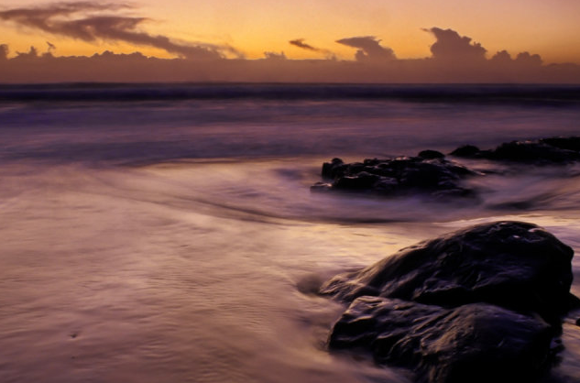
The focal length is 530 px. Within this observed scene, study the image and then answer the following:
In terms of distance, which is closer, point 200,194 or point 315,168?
point 200,194

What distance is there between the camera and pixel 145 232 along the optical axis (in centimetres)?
571

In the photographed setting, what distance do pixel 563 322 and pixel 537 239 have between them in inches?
19.4

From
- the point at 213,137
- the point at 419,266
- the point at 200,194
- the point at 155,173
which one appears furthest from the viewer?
the point at 213,137

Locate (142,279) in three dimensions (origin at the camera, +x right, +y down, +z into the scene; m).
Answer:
(-1.15, 0.68, 4.14)

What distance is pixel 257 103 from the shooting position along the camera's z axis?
152ft

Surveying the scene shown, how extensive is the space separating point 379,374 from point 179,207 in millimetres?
5079

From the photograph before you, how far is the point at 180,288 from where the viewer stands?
3.94 m

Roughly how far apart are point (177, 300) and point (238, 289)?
48cm

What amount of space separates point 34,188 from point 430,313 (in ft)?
25.7

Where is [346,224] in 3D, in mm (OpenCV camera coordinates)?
(694, 398, 6547)

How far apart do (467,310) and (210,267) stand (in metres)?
2.39

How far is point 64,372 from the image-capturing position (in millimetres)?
2682

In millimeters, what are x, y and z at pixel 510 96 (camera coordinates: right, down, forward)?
(26061, -11194, 63539)

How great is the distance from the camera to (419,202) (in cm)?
775

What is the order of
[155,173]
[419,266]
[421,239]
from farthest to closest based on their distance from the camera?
[155,173] → [421,239] → [419,266]

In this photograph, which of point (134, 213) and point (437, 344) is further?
point (134, 213)

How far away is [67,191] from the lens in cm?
864

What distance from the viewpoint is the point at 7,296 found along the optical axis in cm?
374

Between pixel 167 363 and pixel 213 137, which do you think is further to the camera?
pixel 213 137

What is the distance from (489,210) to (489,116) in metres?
26.4

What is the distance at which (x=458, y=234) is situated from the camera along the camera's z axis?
340 centimetres

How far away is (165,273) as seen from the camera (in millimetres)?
4290
